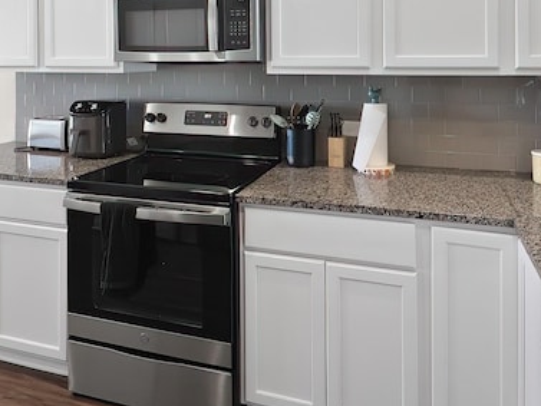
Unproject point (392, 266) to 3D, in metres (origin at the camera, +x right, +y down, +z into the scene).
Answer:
(0.41, 0.21, 2.00)

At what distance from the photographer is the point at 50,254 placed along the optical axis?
2612 mm

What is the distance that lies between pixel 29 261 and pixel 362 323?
151 cm

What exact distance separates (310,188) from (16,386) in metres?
1.58

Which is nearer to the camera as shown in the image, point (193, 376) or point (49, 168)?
point (193, 376)

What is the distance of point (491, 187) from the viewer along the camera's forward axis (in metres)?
2.23

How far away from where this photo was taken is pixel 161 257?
7.63 ft

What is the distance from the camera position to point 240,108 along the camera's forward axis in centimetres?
278

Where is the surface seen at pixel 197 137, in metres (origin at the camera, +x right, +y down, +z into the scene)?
(-0.35, -0.32, 2.89)

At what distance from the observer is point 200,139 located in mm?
2890

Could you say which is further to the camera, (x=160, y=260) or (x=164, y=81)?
(x=164, y=81)

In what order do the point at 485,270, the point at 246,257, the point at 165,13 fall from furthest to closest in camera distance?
the point at 165,13, the point at 246,257, the point at 485,270

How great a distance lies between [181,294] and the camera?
231 cm

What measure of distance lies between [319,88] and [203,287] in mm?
1074

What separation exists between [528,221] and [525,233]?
0.37 feet

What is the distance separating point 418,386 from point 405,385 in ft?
0.14

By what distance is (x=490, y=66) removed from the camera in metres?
2.14

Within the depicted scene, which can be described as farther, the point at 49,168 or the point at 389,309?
the point at 49,168

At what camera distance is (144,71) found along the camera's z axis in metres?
3.07

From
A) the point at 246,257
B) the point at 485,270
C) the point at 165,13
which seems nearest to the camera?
the point at 485,270

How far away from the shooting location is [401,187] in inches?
88.7

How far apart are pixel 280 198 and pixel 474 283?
0.71 meters

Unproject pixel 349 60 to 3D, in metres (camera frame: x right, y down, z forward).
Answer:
(0.31, -0.55, 2.35)
